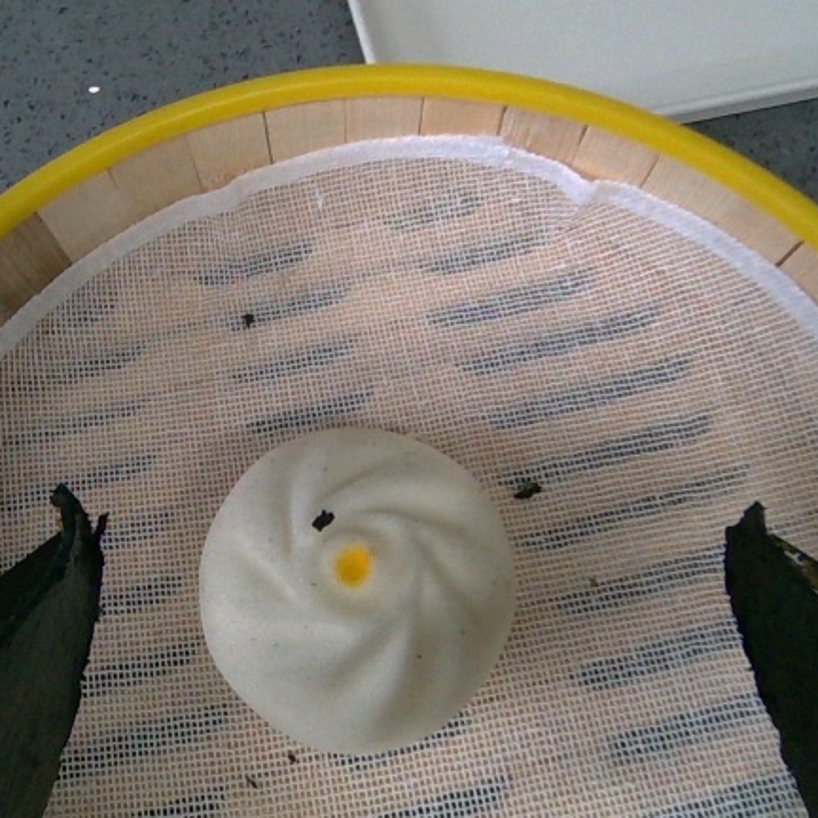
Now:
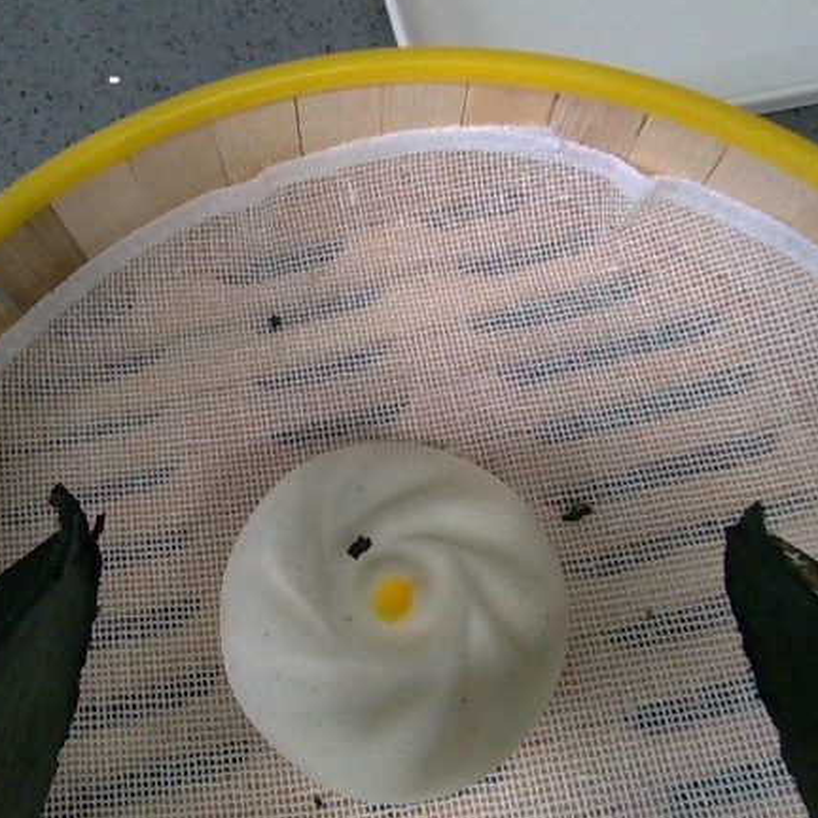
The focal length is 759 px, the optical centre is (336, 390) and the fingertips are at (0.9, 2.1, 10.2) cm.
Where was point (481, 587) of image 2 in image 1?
[434, 556]
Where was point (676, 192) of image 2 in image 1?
[617, 195]
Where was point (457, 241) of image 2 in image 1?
[417, 242]
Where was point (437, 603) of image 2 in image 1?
[393, 571]
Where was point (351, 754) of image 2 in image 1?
[318, 708]
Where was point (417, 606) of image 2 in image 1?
[375, 573]
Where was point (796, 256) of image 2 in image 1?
[724, 253]
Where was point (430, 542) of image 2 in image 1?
[387, 515]
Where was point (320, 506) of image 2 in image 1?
[289, 486]
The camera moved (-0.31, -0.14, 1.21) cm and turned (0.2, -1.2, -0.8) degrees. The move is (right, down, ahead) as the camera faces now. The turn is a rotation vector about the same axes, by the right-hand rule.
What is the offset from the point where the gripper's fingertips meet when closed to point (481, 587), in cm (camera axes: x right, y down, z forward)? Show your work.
Same point in image 1: (434, 556)
Lens distortion: small
With the camera's turn undone = (434, 556) rotated by (-0.2, 1.2, 0.8) degrees = (448, 561)
Parallax in x = 448 - 481 = -33 px
Pixels from centre = 448 - 336 = 112 px
Depth = (focal length * move right - pixels from centre * move ahead) / parallax = (759 * (-0.31) - 112 * 1.21) / (-33) = (-235.29 - 135.52) / (-33) = -370.81 / (-33) = 11.2 cm
Right of the camera = (x - centre x) * depth / focal length = (481 - 336) * 11.2 / 759 = 2.1 cm
Down from the camera = (y - centre y) * depth / focal length = (587 - 390) * 11.2 / 759 = 2.9 cm
Offset = (right, down, depth) - fingertips = (2.1, 2.9, 11.2) - (0.9, 2.1, 10.2) = (1.2, 0.8, 1.0) cm
Would closing now pinch that exact spot? maybe
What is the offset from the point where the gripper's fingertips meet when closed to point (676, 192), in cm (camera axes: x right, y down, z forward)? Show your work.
Same point in image 1: (617, 195)
Lens distortion: small
With the camera's turn undone = (617, 195) rotated by (-0.2, 1.2, 0.8) degrees = (638, 200)
Parallax in x = 638 - 676 = -38 px
Pixels from centre = 638 - 336 = 302 px
Depth = (focal length * move right - pixels from centre * move ahead) / parallax = (759 * (-0.31) - 302 * 1.21) / (-38) = (-235.29 - 365.42) / (-38) = -600.71 / (-38) = 15.8 cm
Right of the camera = (x - centre x) * depth / focal length = (676 - 336) * 15.8 / 759 = 7.1 cm
Down from the camera = (y - centre y) * depth / focal length = (192 - 390) * 15.8 / 759 = -4.1 cm
Offset = (right, down, depth) - fingertips = (7.1, -4.1, 15.8) - (0.9, 2.1, 10.2) = (6.2, -6.2, 5.6) cm
Would closing now pinch that exact spot? no
